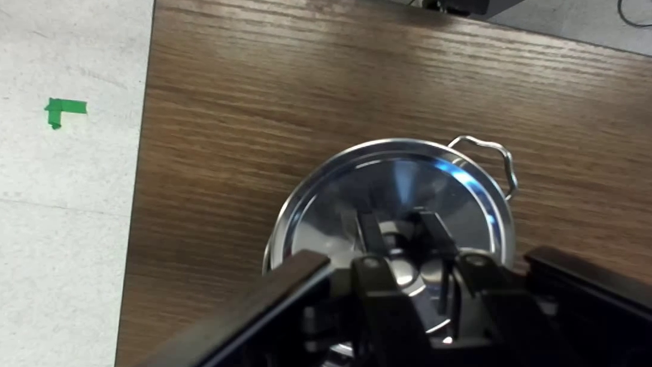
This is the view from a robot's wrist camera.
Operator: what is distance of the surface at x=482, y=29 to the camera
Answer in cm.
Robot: Close to 20.5 centimetres.
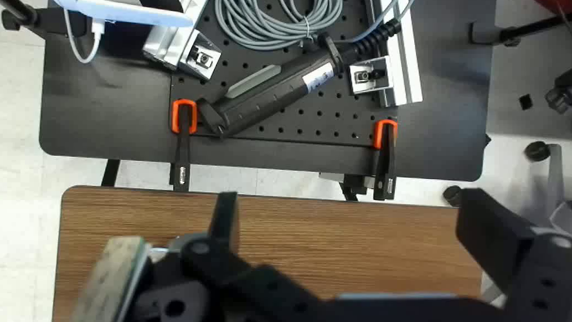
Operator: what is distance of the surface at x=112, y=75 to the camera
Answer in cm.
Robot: Close to 50.1 centimetres.
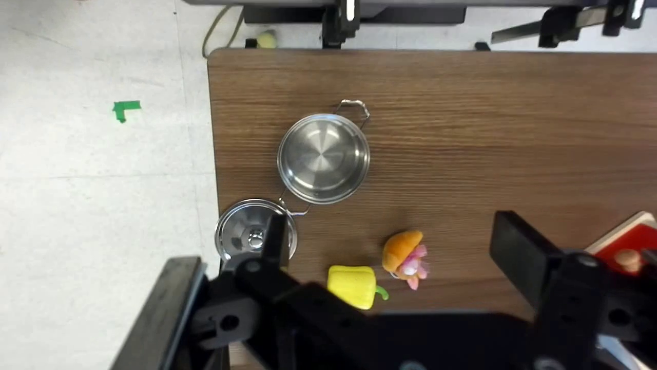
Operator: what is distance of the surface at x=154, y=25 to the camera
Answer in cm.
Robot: Close to 103.1 centimetres.
